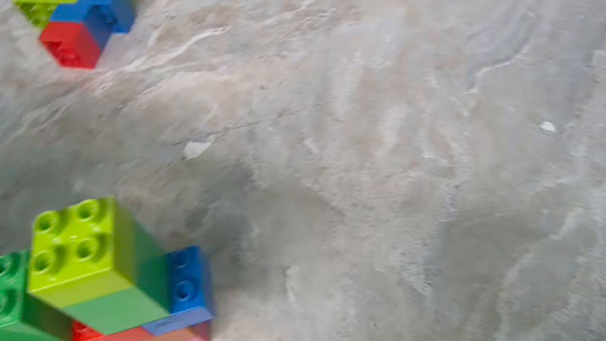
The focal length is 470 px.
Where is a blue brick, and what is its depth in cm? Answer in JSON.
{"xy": [186, 265], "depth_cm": 23.2}
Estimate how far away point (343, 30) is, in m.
0.386
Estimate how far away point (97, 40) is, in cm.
39.8
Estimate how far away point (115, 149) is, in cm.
35.4
